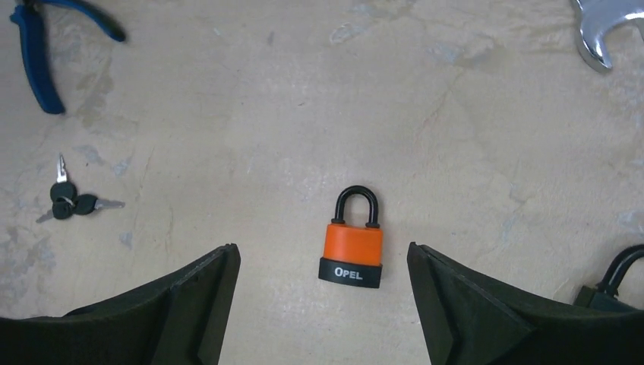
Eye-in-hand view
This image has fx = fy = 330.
[request] When the gripper slides sideways to push the black padlock seen at [595, 298], which side of the gripper leads, left or right, from the camera's view?
[reply] right
[request] If the orange padlock seen at [349, 260] stays put and the black padlock seen at [595, 298] is nudged so they separate, which way is the black padlock seen at [595, 298] nudged, right or left, as the camera sees it?
[reply] right
